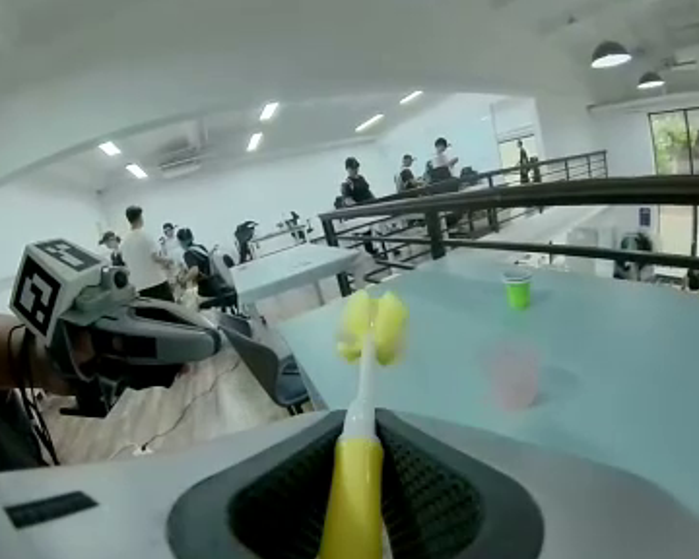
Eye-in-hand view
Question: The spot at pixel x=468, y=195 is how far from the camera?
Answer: 1.183 m.

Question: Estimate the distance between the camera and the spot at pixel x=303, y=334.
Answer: 0.873 m.

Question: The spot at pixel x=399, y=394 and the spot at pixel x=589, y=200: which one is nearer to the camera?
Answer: The spot at pixel x=399, y=394.

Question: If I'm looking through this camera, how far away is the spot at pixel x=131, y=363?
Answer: 0.211 m.

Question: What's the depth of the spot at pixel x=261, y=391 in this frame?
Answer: 2.021 m.

